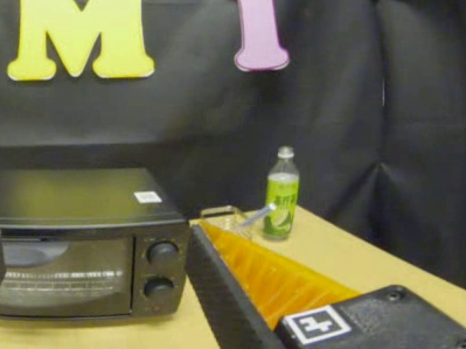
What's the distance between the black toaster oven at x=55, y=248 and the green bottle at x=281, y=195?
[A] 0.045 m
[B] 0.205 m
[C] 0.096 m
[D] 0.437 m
[D]
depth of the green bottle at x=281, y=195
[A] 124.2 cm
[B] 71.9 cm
[B]
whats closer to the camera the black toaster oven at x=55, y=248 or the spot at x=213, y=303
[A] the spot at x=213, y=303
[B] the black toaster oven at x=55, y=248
[A]
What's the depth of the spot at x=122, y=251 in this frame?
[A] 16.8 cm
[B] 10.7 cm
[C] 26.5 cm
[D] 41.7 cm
[D]
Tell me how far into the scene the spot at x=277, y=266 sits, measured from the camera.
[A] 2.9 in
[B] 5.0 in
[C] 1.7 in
[B]
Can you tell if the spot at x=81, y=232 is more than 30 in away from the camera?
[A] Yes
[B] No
[B]
